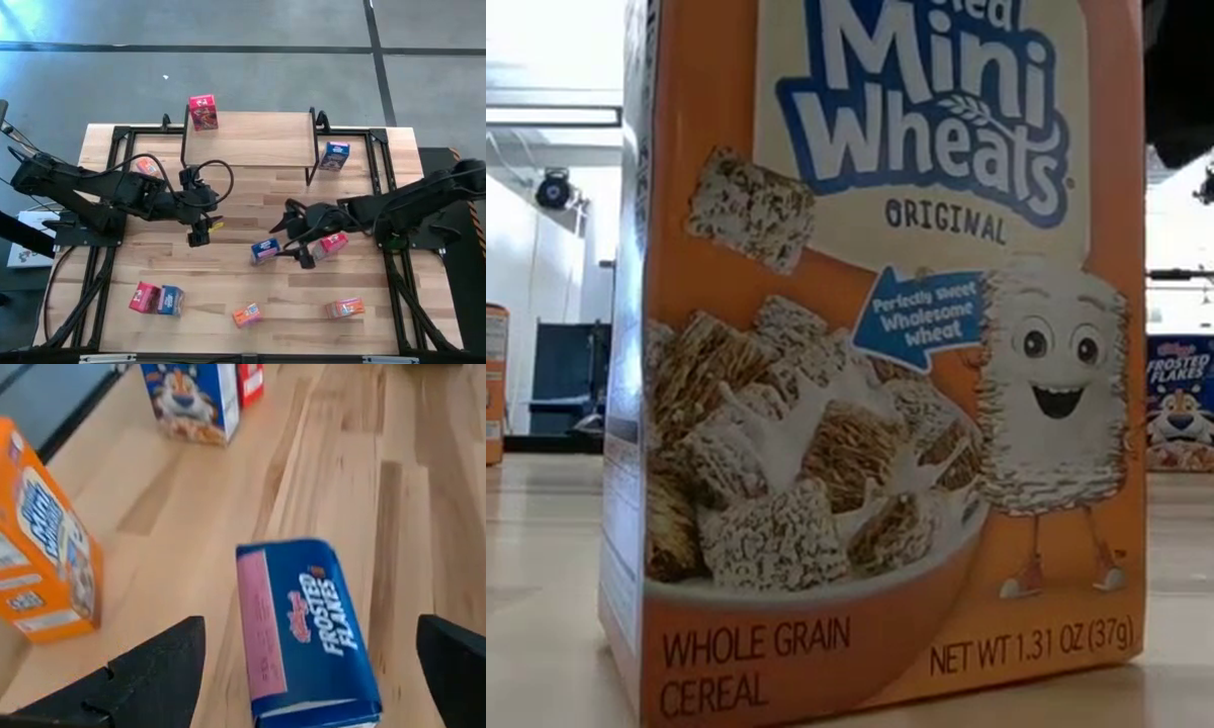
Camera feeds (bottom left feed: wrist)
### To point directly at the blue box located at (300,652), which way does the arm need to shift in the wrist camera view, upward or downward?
down

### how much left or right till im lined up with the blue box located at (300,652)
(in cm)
0.3 cm to the left

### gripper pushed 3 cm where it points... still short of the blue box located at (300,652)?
no

